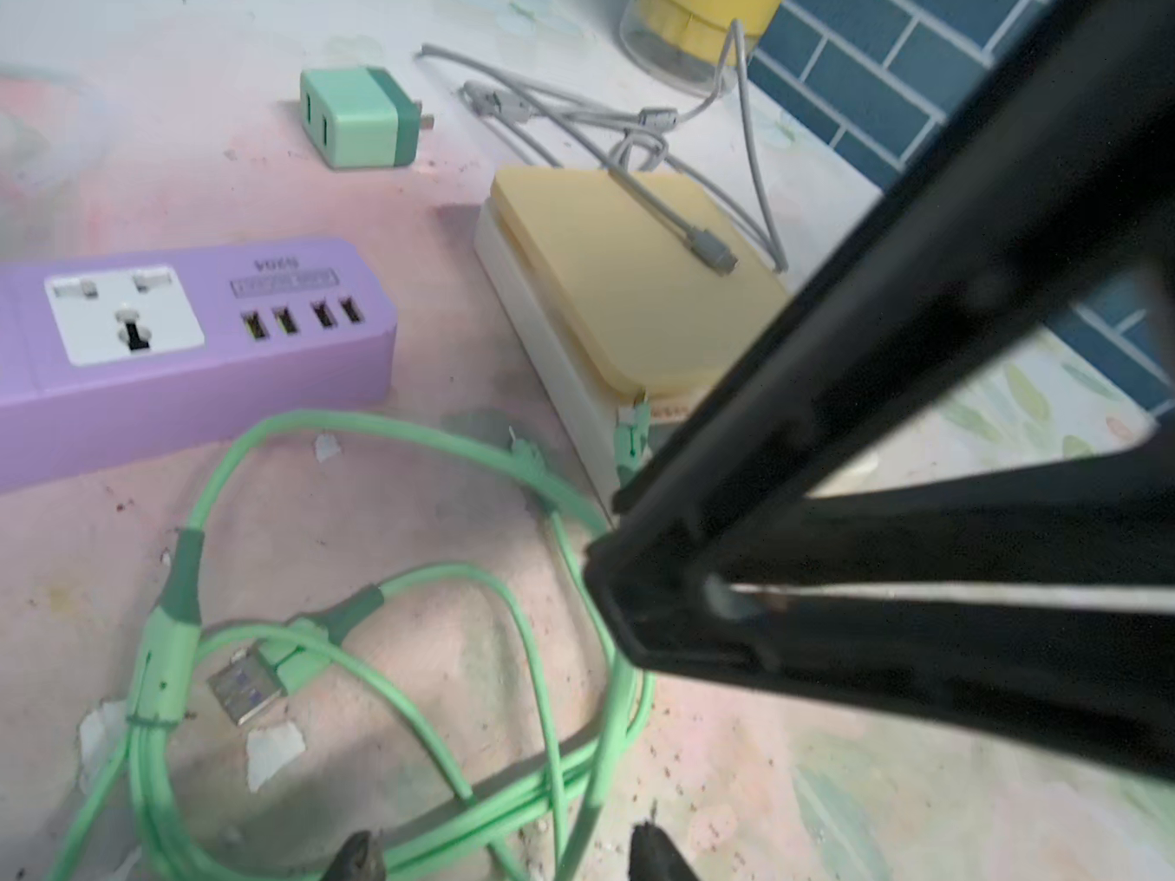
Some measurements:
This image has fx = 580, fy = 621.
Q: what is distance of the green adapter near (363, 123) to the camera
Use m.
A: 0.27
